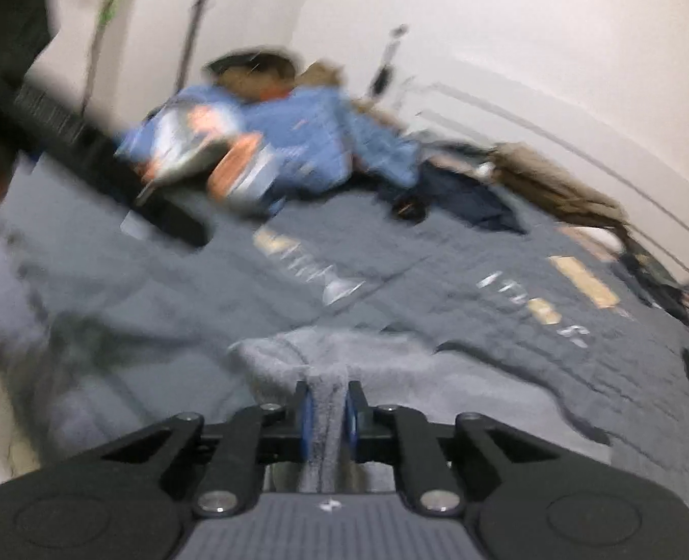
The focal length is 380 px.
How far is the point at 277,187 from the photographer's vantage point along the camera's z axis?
517 millimetres

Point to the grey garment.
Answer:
(334, 361)

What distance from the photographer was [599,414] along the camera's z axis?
0.364 metres

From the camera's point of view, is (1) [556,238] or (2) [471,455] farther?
(1) [556,238]

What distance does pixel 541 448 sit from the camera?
2.73 inches

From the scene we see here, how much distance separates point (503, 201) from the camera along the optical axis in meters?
0.961

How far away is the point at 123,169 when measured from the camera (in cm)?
13.3

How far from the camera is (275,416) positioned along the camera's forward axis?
0.093 metres

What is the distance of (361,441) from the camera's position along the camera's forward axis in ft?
0.285

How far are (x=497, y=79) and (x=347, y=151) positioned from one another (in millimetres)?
1384

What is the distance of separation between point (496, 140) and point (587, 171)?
476mm

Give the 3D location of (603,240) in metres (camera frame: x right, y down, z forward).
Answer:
(1.031, -0.170, 1.254)

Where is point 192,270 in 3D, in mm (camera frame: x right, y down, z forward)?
(-148, -11, 351)

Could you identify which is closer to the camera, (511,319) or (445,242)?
(511,319)

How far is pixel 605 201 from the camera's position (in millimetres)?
1299

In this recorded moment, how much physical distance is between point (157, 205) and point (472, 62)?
78.87 inches

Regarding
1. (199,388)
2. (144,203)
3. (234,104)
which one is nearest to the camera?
(144,203)

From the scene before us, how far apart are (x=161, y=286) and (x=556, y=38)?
2.012m
